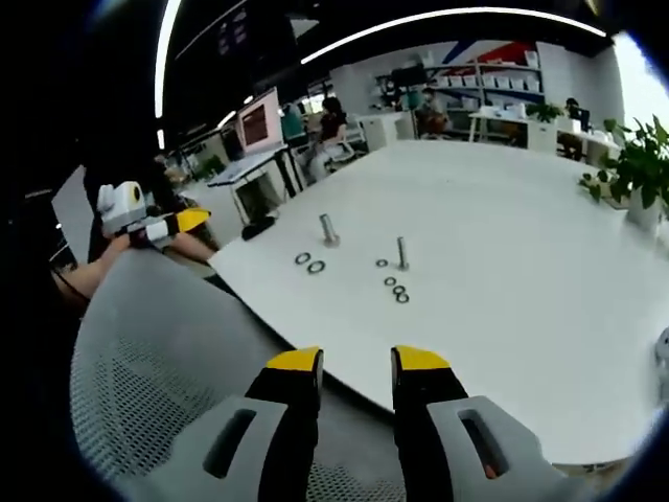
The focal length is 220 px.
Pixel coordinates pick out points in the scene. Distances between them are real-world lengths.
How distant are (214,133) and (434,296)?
18.286 ft

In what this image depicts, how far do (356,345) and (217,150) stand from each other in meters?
5.356

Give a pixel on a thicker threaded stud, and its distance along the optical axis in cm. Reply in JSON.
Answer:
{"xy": [330, 229], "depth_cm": 44.8}

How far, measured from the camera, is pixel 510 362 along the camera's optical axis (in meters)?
0.181

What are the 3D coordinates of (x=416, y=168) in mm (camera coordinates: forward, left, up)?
(725, -254, 298)

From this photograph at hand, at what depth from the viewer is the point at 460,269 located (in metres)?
0.319

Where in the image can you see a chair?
(157,356)

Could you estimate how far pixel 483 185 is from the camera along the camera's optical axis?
0.524 m

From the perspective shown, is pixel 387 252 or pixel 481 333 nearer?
pixel 481 333

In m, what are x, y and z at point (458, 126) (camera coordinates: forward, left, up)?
(4.032, -2.613, 2.922)

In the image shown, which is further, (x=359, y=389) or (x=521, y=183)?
(x=521, y=183)

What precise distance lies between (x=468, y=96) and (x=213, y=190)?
544.6 cm

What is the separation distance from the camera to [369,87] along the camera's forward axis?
15.971 ft

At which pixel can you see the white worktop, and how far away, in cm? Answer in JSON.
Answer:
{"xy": [502, 261], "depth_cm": 30.1}

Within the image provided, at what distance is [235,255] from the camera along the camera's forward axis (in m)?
0.549

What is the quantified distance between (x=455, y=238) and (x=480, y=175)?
37.8 centimetres

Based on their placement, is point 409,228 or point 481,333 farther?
point 409,228

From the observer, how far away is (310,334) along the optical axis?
0.299 metres

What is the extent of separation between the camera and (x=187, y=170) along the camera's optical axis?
3.644 meters

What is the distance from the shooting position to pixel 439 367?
7.6cm

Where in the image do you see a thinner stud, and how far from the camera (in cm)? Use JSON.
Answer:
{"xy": [401, 253], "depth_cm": 33.8}
